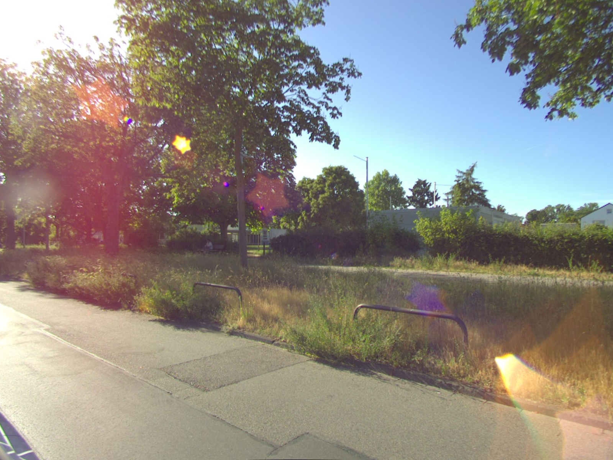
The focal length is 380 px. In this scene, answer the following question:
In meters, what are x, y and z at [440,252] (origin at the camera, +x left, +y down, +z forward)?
(-5.53, 0.90, 15.98)

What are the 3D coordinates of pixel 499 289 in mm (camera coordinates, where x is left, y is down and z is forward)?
(-4094, 1224, 8204)

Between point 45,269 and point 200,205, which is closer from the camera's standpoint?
point 45,269

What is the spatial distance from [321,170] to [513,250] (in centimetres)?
2804

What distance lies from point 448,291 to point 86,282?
8.51 metres

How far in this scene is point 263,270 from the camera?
9.66 meters

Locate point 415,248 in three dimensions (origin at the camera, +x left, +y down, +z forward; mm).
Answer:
(-4709, 771, 16719)

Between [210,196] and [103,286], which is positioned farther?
[210,196]

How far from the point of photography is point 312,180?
4157 cm

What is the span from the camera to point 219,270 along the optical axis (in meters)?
11.0

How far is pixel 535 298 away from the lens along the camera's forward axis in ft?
23.2

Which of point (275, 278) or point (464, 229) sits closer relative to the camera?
point (275, 278)

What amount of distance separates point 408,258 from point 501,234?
3.54m

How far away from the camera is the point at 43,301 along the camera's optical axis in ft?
30.2

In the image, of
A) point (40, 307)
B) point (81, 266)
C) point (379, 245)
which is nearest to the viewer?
point (40, 307)

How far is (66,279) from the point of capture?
11.1 m

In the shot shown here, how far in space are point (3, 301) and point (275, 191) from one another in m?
20.2

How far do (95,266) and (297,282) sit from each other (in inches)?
228

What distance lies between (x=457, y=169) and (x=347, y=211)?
4009cm

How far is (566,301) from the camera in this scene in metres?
6.80

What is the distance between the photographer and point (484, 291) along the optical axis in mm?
7415

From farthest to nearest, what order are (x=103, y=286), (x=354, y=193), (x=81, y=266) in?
(x=354, y=193) > (x=81, y=266) > (x=103, y=286)

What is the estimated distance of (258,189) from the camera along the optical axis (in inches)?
1174
